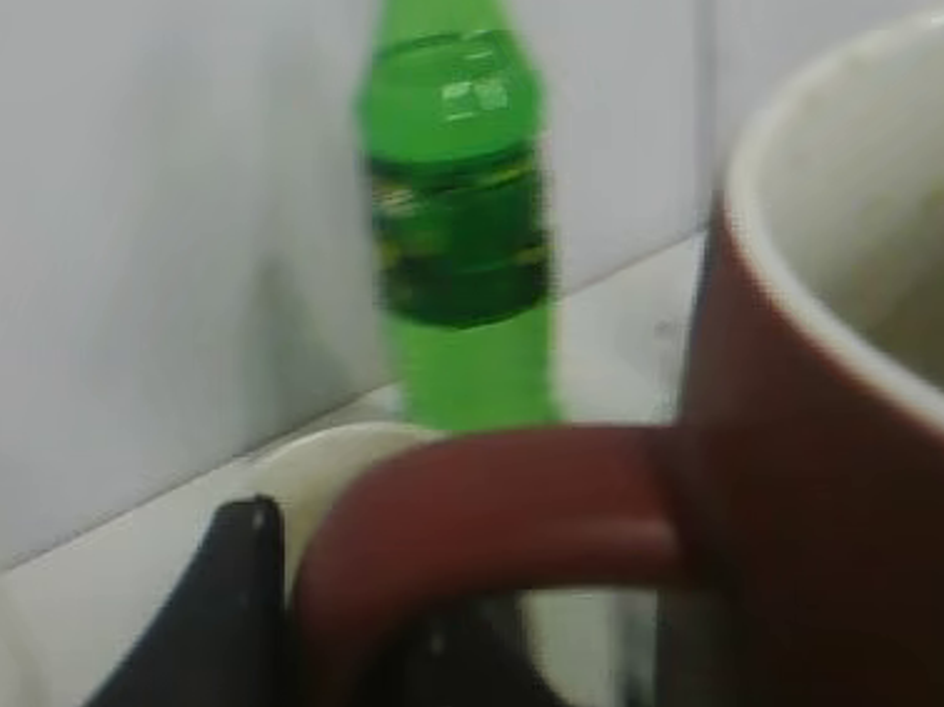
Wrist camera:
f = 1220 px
With two side-by-side cameras at this spot, which would have the bigger pixel offset between views: the cup at <867, 485> or the label at <460, 236>?

the cup

If the left half of the photo were blacked out, could you still see the cup at <867, 485>?

yes

